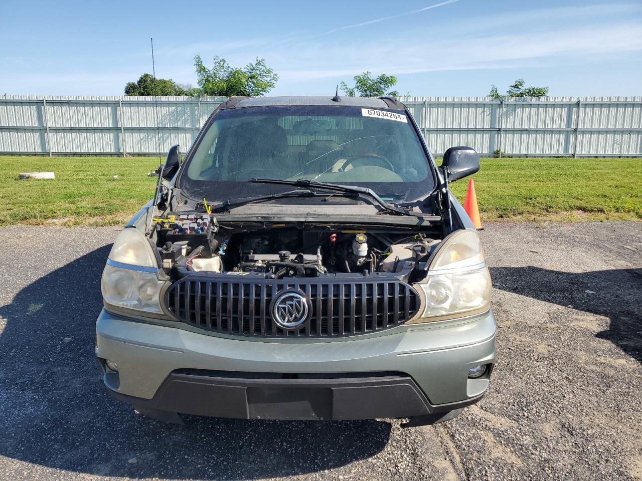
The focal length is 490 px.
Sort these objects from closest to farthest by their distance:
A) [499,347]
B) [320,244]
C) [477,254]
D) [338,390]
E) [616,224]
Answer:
[338,390] < [477,254] < [320,244] < [499,347] < [616,224]

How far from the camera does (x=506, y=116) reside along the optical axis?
947 inches

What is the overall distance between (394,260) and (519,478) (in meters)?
1.25

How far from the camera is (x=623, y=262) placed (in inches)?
251

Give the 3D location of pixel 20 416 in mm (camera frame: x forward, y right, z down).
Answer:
(2941, -1788, 1050)

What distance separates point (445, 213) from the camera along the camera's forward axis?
122 inches

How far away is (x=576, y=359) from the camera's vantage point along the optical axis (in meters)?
3.71

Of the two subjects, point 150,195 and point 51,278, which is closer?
point 51,278

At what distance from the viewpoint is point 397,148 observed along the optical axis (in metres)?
3.86

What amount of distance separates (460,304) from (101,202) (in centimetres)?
924

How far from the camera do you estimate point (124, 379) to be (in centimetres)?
235

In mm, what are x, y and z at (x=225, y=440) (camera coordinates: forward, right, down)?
(2758, -534, 1116)

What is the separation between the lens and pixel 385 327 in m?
2.30

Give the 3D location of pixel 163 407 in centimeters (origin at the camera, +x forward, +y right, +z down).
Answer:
(231, -74, 78)

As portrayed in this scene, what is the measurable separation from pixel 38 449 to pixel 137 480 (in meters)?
0.65

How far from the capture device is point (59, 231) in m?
8.05

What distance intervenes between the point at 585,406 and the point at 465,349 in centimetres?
136

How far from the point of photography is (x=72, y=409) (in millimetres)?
3027

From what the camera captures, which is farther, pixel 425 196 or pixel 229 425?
pixel 425 196

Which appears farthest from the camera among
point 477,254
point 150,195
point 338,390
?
point 150,195

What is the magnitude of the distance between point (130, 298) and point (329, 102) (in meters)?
2.49

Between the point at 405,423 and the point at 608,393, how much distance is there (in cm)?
161

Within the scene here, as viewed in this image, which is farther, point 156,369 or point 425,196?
point 425,196
